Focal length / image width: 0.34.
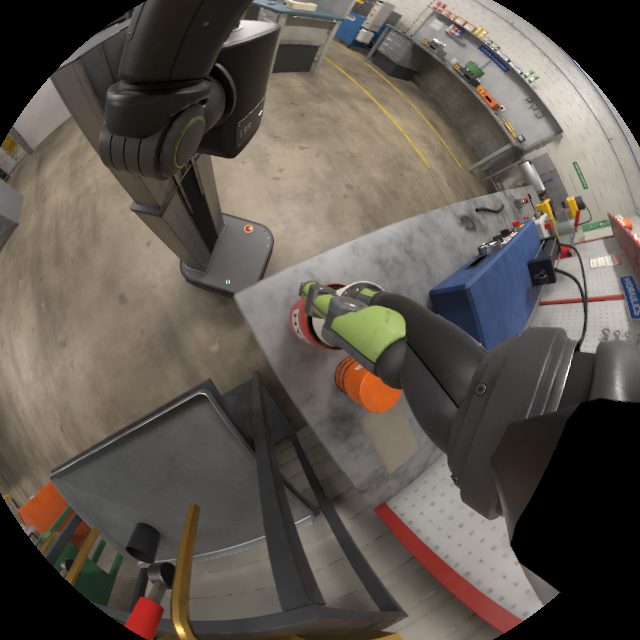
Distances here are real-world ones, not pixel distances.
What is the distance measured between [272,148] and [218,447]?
180.5 cm

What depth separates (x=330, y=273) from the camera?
0.428 metres

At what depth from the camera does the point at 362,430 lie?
1.448 feet

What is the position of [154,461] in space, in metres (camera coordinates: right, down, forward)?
(-0.418, 0.357, 0.358)

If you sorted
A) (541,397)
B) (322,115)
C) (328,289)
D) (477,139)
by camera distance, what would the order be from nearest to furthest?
(541,397)
(328,289)
(322,115)
(477,139)

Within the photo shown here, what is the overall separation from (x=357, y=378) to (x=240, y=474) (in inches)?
15.74

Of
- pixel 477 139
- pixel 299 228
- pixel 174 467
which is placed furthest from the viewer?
pixel 477 139

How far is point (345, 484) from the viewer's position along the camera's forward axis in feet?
2.294

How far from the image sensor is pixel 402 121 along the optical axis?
5.629ft

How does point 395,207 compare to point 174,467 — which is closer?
point 174,467

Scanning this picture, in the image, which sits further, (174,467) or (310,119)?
(310,119)

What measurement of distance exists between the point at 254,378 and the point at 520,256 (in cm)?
126.1

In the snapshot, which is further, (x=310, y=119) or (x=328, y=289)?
(x=310, y=119)

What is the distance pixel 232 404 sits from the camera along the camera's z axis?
1.037 meters

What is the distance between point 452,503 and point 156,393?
1492 mm

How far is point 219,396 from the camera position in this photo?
0.430 meters

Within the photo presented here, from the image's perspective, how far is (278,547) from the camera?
0.507ft

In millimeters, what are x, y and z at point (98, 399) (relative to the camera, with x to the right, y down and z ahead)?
(-1493, 536, 861)

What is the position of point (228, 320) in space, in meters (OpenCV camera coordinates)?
(-0.522, 0.003, 1.178)

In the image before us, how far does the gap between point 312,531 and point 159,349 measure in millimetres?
1203

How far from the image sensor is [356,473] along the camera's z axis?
0.436 meters

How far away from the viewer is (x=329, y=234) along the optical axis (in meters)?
1.377

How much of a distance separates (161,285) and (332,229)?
3.770 ft
